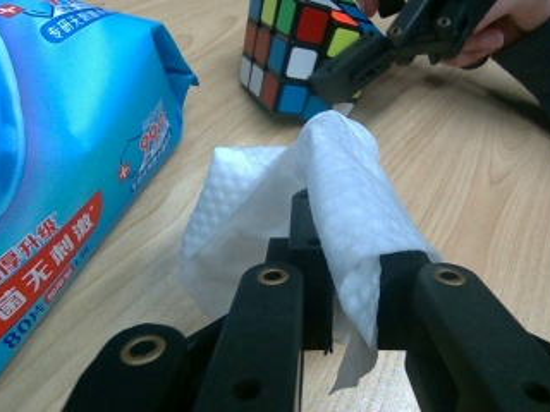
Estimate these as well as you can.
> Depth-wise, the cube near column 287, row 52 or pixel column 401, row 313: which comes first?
Pixel column 401, row 313 is nearer the lens.
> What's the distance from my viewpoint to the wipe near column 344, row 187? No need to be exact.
Depth: 8 centimeters.
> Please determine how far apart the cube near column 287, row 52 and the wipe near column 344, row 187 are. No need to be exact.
The distance is about 12 centimeters.
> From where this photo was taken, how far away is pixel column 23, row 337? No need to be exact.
Looks like 12 centimeters.
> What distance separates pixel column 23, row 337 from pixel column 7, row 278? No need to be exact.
About 2 centimeters apart.
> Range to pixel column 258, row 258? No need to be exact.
About 11 centimeters.
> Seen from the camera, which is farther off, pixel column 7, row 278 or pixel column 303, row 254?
Pixel column 7, row 278 lies farther out.
